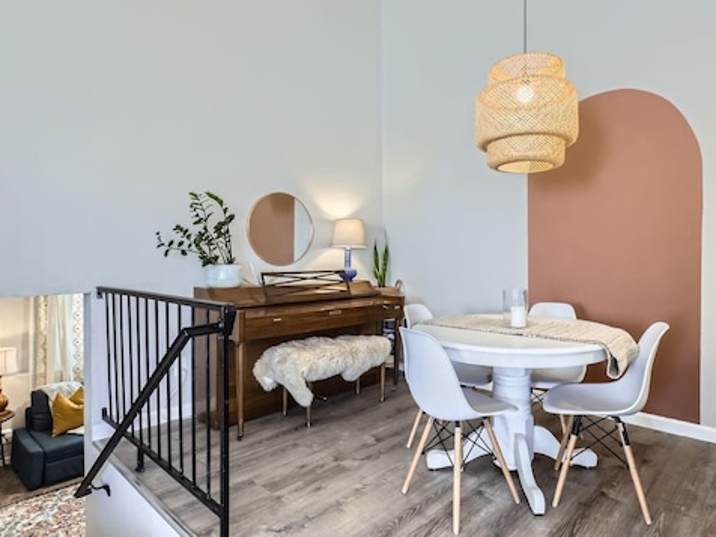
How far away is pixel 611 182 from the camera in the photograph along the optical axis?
3061 mm

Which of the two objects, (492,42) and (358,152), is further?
(358,152)

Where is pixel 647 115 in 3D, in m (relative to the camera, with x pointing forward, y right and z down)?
(2.89, 1.87, -0.99)

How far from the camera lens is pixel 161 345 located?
11.4 feet

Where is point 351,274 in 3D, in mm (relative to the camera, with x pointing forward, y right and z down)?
(4170, -44, 48)

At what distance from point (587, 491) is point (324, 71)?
12.3 feet

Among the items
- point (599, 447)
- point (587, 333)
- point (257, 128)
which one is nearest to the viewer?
point (587, 333)

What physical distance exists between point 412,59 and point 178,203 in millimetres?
2482

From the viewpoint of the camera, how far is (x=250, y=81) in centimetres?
381

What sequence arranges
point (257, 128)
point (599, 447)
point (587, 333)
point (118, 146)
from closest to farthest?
1. point (587, 333)
2. point (599, 447)
3. point (118, 146)
4. point (257, 128)

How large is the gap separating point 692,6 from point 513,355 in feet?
8.19

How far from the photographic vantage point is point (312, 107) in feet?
13.8

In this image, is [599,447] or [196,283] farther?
[196,283]

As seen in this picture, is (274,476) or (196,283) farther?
(196,283)

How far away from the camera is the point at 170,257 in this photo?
3.49 meters

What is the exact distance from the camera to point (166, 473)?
265cm

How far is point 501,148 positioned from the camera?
2.44 metres

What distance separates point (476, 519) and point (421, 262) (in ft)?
8.48

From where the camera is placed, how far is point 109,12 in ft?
10.4

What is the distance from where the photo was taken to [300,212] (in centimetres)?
416

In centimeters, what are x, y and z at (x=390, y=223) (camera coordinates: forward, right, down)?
(465, 33, -44)

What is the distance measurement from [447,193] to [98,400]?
9.80 ft

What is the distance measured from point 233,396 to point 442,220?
2.20m
